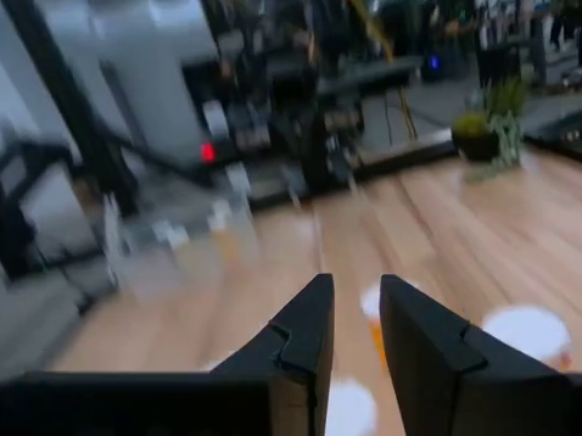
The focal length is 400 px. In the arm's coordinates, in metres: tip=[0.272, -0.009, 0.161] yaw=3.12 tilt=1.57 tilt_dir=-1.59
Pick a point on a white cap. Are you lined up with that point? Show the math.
White cap: pixel (525, 327)
Spot straight below the gripper: below the picture
Gap right in the picture ≈ 0.081 m
Gap up in the picture ≈ 0.095 m
Picture right, in the arm's axes = (cos(yaw), sin(yaw)) = (cos(3.12), sin(3.12)) = (-1.000, 0.022)
Picture up, in the arm's axes = (-sin(yaw), cos(yaw)) = (-0.022, -1.000)
Move = gap right · picture right + gap up · picture up = 0.081 · (-1.000, 0.022) + 0.095 · (-0.022, -1.000) = (-0.083, -0.093) m
Goal = tip + move = (0.272, -0.009) + (-0.083, -0.093) = (0.189, -0.102) m
Distance to move = √((-0.083)² + (-0.093)²) = 0.125 m
Lined up (within 0.02 m)? 0.125 ≥ 0.02, so no
